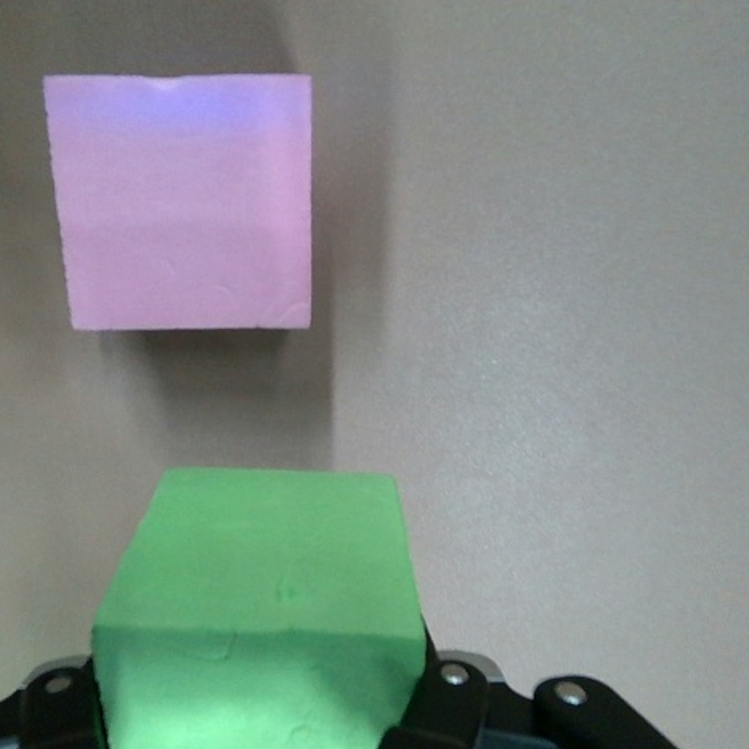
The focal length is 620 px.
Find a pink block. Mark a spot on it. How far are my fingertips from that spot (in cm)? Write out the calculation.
Where the fingertips would meet: pixel (274, 611), depth ~ 16.4 cm
Pink block: pixel (185, 174), depth ~ 14.6 cm
Ahead = object depth - fingertip depth = 14.6 - 16.4 = -1.8 cm
Right of the fingertips ~ -2.0 cm
Down from the fingertips ~ -11.0 cm
Straight-line distance = sqrt(ahead**2 + right**2 + down**2) = sqrt((-1.8)**2 + (-2.0)**2 + (-11.0)**2) = 11.3 cm
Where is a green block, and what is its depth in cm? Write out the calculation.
Location: (259, 632)
Edges: (97, 618), (421, 618)
Span in pixels = 421 - 97 = 324 px
Physical span ~ 5.6 cm
Depth = focal length * physical span / span in pixels = 620 * 5.6 / 324 = 10.7 cm
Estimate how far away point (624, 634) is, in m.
0.25
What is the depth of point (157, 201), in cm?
14.9
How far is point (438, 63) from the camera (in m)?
0.19
